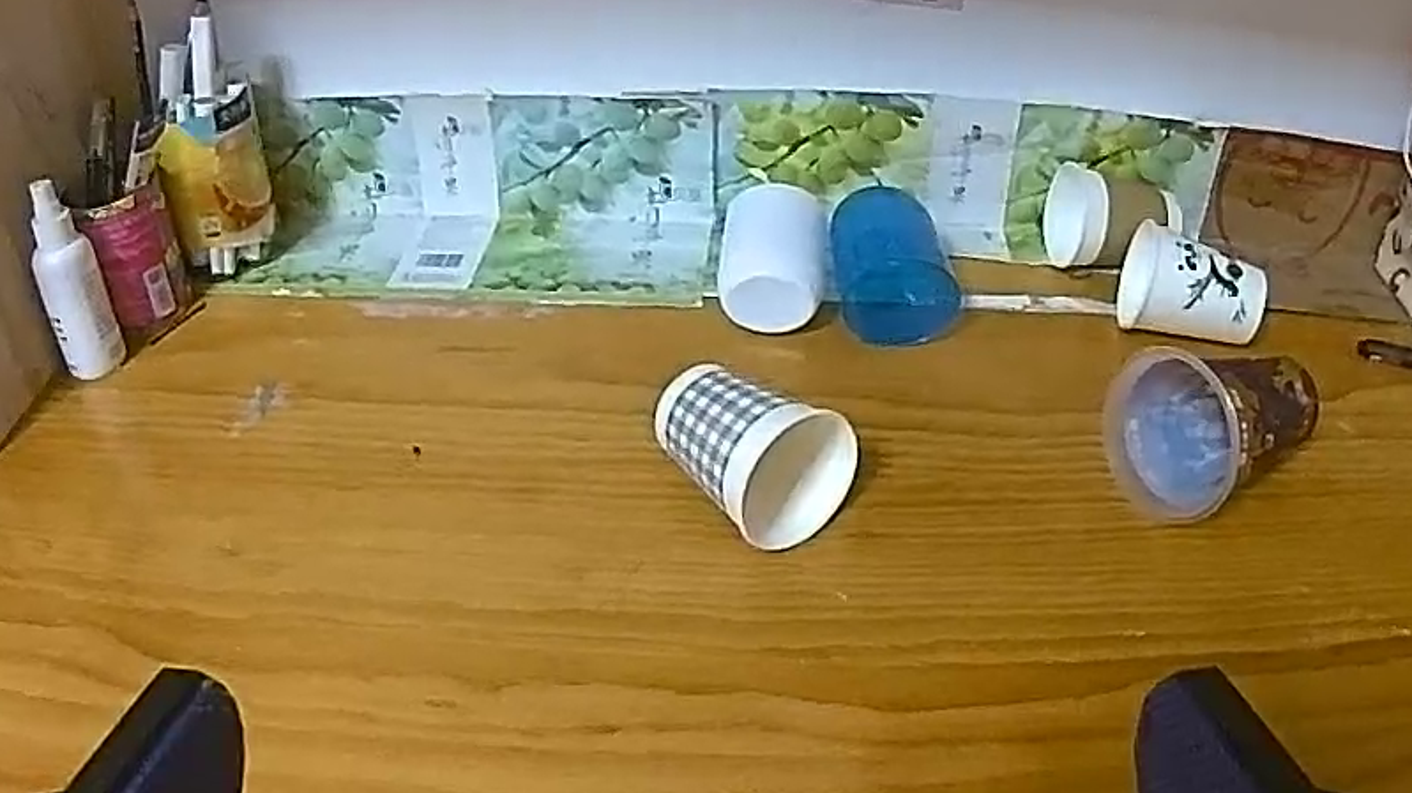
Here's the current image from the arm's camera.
A gripper closing on the white cup at (774, 253) needs an opening of about 7 cm.
Width-wise, the checked paper cup at (757, 454) comes in at 6 cm.
Physically, the checked paper cup at (757, 454) is about 10 cm in length.
The blue cup at (889, 264) has a width of 7 cm.
In this photo, of the checked paper cup at (757, 454) and the panda-print paper cup at (1186, 281), the one closer to the camera is the checked paper cup.
Relative to the camera, the wooden desk at (497, 746) sits at a depth of 42 cm.
